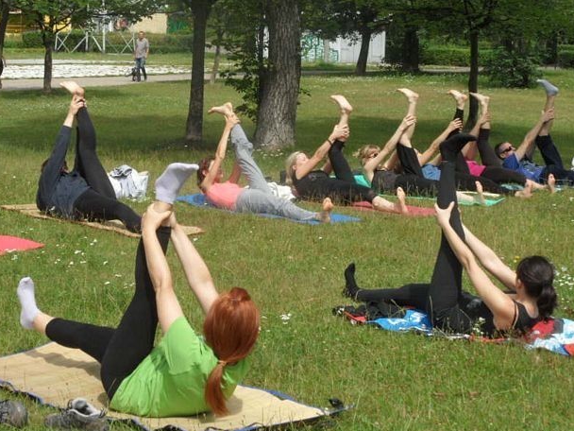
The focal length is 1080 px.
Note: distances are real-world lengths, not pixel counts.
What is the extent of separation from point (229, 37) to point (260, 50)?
3.31 metres

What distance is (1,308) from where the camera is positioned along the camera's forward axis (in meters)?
8.09

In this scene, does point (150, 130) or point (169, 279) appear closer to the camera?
point (169, 279)

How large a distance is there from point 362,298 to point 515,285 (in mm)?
1446

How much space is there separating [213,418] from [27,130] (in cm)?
1922

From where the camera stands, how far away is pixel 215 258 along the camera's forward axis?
1018 cm

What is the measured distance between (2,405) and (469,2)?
17.9 metres

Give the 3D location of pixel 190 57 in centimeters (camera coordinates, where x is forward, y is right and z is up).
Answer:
(6340, -572, 936)

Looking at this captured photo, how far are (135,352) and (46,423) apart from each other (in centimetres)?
61

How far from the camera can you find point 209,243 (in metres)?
10.9

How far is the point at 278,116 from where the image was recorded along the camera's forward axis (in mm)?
19679

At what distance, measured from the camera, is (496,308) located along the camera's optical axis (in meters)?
7.25

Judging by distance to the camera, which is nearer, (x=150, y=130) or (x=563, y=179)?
(x=563, y=179)

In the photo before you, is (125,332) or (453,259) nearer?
(125,332)

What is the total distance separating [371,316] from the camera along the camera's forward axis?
7.98 metres

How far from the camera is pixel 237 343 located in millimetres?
5258

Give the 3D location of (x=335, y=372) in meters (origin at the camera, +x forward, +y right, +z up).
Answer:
(6.74, 0.30, -0.98)

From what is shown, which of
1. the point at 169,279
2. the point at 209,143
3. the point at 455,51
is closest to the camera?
the point at 169,279

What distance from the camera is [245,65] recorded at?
66.2 feet

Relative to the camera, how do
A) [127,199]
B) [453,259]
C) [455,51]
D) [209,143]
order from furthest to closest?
[455,51] → [209,143] → [127,199] → [453,259]

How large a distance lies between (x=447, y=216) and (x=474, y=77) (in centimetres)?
1588

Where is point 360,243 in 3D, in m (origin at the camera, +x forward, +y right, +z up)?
(10.90, 0.74, -0.28)

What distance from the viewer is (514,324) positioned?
726 cm
